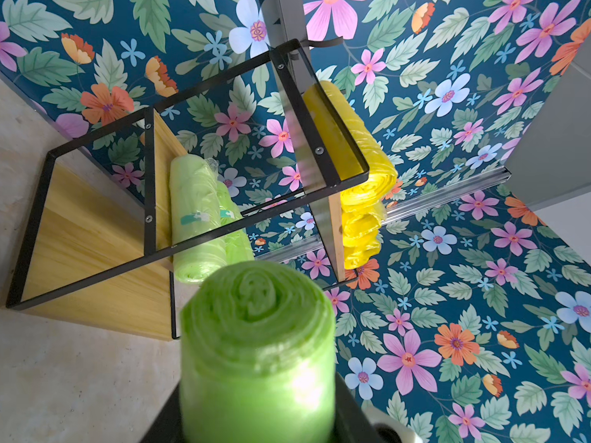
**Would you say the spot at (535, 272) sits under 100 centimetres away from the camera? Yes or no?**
yes

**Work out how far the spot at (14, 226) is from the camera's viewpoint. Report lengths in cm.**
about 25.8 centimetres

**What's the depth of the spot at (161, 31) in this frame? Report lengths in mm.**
about 353 millimetres

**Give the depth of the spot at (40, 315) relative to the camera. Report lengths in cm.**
about 25.8 centimetres

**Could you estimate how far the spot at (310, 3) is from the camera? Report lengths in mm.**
about 387 millimetres

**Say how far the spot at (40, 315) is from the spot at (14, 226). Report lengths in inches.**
about 3.9 inches

